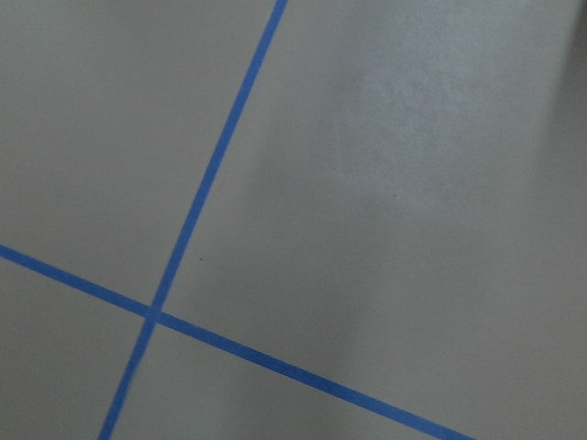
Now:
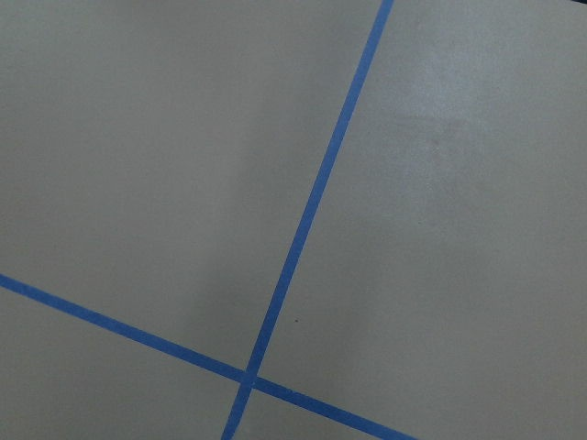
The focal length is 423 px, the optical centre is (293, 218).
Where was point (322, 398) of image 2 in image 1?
[222, 332]
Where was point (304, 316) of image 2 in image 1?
[208, 255]
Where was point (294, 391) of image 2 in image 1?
[196, 326]
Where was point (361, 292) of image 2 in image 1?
[264, 233]
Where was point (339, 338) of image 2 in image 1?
[241, 276]
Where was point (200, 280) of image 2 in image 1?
[109, 221]
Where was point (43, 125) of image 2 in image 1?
out of view
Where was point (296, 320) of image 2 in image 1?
[201, 259]
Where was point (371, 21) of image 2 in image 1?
out of view
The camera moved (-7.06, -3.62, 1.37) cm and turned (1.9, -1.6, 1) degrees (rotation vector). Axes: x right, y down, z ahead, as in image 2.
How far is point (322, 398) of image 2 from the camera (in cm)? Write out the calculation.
In image 1: (222, 332)
Lens distortion: small
Without the rotation = (222, 332) rotated by (-1.9, 1.6, -1) degrees = (236, 348)
Parallax in x = 236 − 322 = -86 px
Pixels from centre = 236 − 293 = -57 px
Depth = (focal length × move right − pixels from centre × move ahead) / parallax = (423 × (-7.06) − (-57) × 1.37) / (-86) = (-2986.38 − (-78.09)) / (-86) = -2908.29 / (-86) = 33.8 cm
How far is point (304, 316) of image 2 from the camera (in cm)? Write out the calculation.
In image 1: (208, 255)
Lens distortion: small
Without the rotation = (208, 255) rotated by (-1.9, 1.6, -1) degrees = (221, 270)
Parallax in x = 221 − 304 = -83 px
Pixels from centre = 221 − 293 = -72 px
Depth = (focal length × move right − pixels from centre × move ahead) / parallax = (423 × (-7.06) − (-72) × 1.37) / (-83) = (-2986.38 − (-98.64)) / (-83) = -2887.74 / (-83) = 34.8 cm
